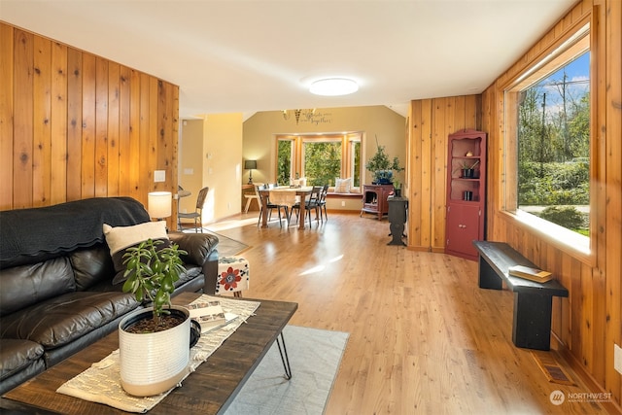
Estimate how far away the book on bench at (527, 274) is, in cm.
246.3
